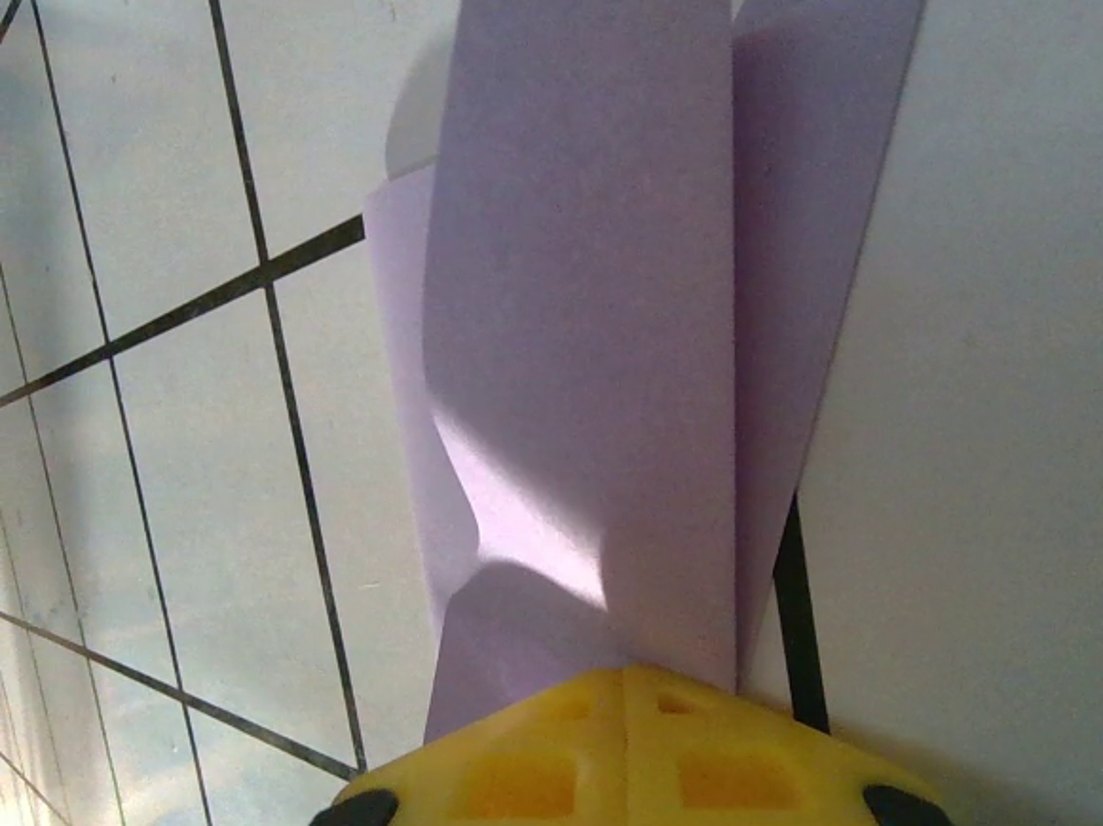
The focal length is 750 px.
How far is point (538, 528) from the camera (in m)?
0.097
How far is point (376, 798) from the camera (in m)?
0.063
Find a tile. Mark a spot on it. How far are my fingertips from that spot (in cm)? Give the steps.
Where the fingertips would meet: pixel (623, 710), depth ~ 9.3 cm
Tile: pixel (200, 386), depth ~ 16.8 cm
Forward = object depth - fingertip depth = 16.8 - 9.3 = 7.5 cm
Right of the fingertips ~ -9.4 cm
Down from the fingertips ~ -4.5 cm
Distance = sqrt(forward**2 + right**2 + down**2) = sqrt(7.5**2 + (-9.4)**2 + (-4.5)**2) = 12.8 cm
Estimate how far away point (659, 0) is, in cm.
6.9
